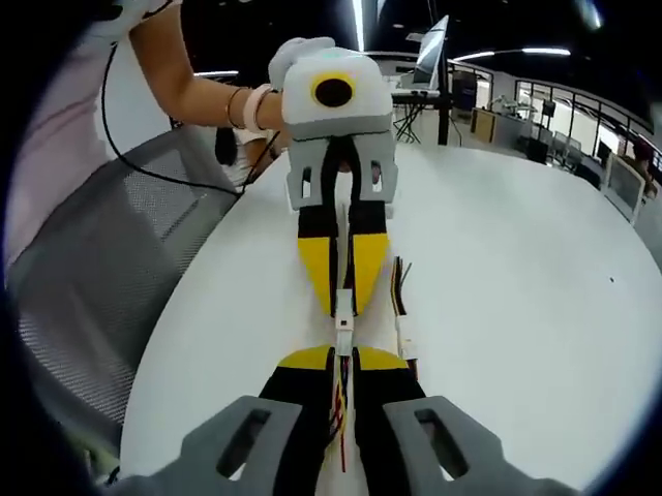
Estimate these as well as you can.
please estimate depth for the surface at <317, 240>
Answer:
5.2 in
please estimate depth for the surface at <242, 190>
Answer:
14.3 in
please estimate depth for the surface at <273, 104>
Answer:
7.6 in
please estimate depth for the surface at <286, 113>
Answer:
5.0 in
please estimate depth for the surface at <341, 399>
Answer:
4.1 in
